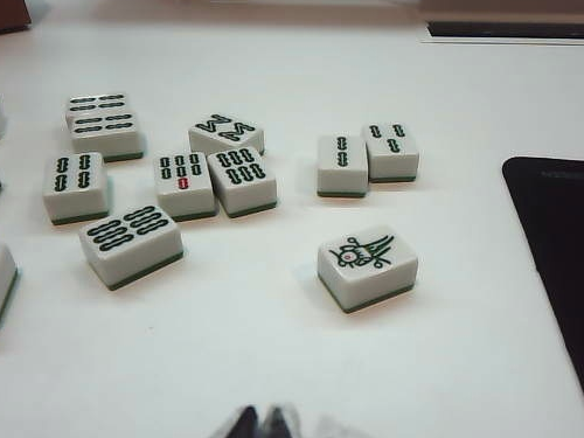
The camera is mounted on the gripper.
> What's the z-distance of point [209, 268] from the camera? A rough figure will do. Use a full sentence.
In camera coordinates, point [209, 268] has a depth of 293 millimeters.
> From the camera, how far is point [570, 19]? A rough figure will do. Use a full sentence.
The estimated depth of point [570, 19] from the camera is 623 millimeters.
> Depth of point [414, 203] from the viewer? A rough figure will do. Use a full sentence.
Point [414, 203] is at a depth of 339 millimeters.
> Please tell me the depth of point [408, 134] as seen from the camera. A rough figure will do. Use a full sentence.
The z-distance from the camera to point [408, 134] is 364 millimeters.
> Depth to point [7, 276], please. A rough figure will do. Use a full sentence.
The camera is separated from point [7, 276] by 275 millimeters.
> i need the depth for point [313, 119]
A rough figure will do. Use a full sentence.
In camera coordinates, point [313, 119] has a depth of 428 millimeters.
